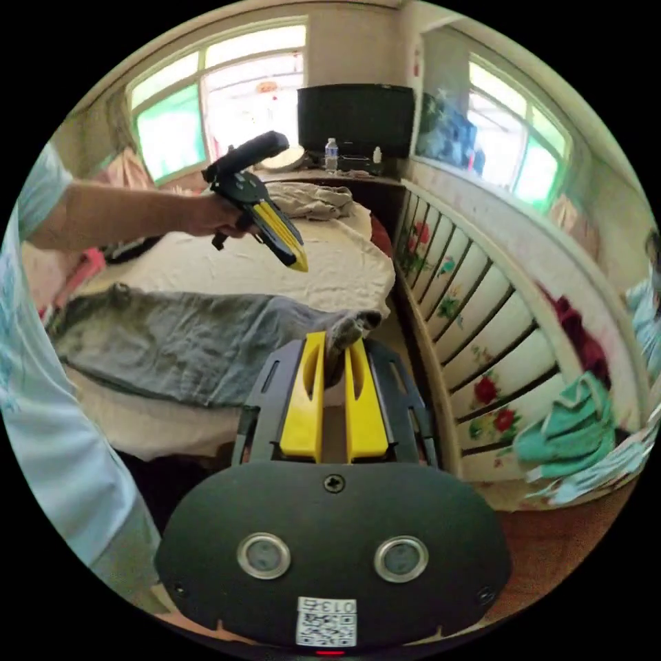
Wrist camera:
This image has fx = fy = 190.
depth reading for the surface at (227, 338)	336 millimeters.
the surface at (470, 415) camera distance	665 millimeters.
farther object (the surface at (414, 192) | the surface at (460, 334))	The surface at (414, 192).
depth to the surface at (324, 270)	479 millimeters.
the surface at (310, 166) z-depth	1359 millimeters.
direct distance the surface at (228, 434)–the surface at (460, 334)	937 millimeters.
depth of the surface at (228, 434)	262 millimeters.
